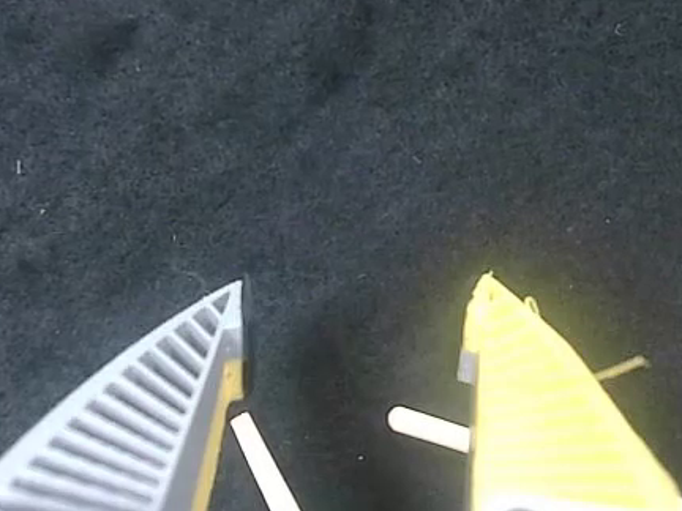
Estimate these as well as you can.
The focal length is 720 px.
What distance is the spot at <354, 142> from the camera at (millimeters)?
173 mm
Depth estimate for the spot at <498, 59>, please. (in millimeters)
182 mm
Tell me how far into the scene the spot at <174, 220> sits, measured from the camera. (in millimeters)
163 mm
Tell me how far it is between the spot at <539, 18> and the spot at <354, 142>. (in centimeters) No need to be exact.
6 cm
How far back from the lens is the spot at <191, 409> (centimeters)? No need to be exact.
10 cm
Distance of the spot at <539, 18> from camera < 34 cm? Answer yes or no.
Yes
